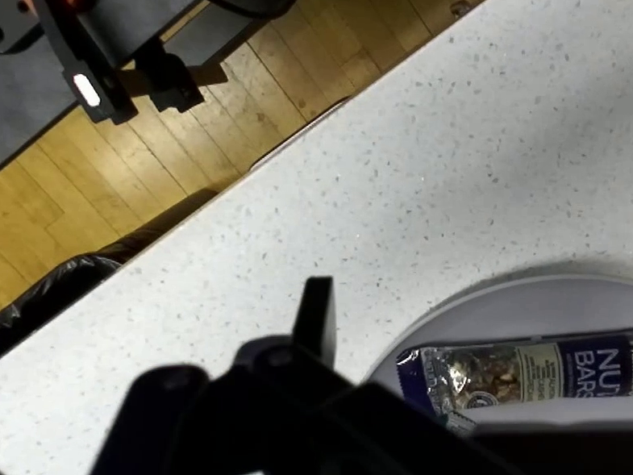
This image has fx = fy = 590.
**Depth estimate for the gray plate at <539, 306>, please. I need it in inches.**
12.9 inches

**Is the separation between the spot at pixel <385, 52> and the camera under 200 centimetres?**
Yes

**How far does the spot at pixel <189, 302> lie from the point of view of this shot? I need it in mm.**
350 millimetres

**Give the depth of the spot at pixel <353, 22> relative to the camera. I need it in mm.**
1110 millimetres

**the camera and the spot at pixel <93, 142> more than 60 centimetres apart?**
Yes

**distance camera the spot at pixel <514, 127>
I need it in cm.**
29.9 centimetres

